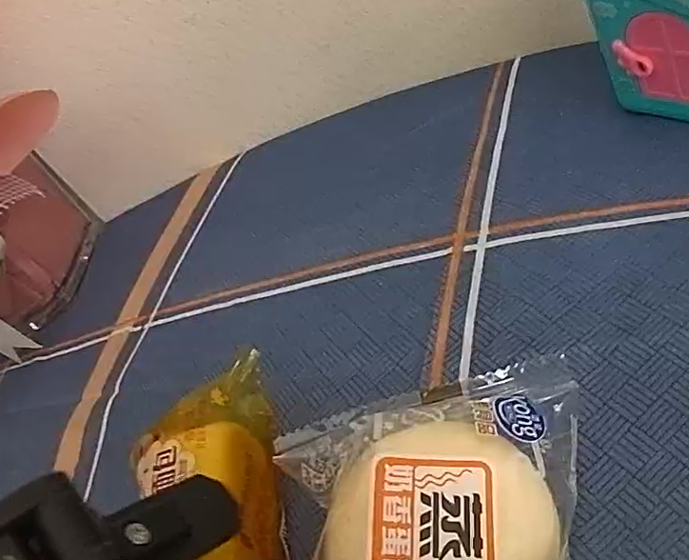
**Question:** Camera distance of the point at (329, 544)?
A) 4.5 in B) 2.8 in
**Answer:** A

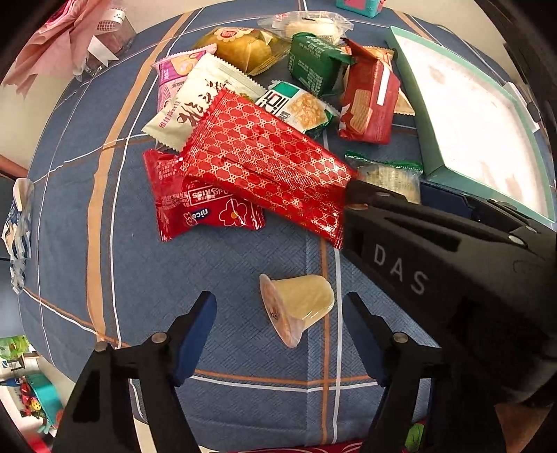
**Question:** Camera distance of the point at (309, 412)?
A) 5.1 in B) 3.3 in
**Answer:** A

